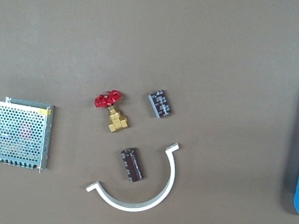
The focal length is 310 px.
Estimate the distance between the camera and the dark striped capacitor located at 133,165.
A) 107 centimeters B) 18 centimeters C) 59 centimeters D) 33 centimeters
C)

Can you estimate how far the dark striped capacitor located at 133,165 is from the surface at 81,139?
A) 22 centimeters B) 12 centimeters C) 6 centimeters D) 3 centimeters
B)

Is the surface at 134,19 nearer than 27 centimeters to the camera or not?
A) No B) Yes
A)

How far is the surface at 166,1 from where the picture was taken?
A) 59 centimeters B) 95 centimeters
A)

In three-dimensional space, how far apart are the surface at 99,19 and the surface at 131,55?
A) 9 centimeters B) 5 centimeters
A)

